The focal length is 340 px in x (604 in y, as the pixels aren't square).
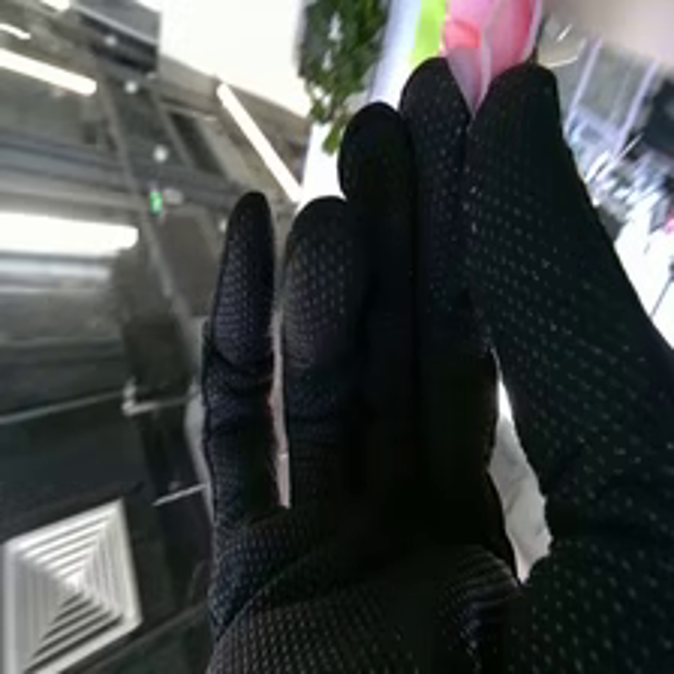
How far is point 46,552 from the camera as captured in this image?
1.716 meters

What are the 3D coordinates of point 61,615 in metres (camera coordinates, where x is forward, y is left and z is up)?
(1.630, 1.346, -0.763)

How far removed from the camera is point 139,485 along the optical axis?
7.136 ft

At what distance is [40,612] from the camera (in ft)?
5.263

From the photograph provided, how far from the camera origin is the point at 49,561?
5.593 feet

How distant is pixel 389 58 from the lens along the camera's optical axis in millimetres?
2585

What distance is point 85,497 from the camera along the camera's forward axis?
1.985 metres

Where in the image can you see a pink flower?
[488,34]

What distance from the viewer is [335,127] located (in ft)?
9.256

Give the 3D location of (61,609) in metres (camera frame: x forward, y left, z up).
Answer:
(1.640, 1.355, -0.752)

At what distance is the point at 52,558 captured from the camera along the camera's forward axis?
1712mm
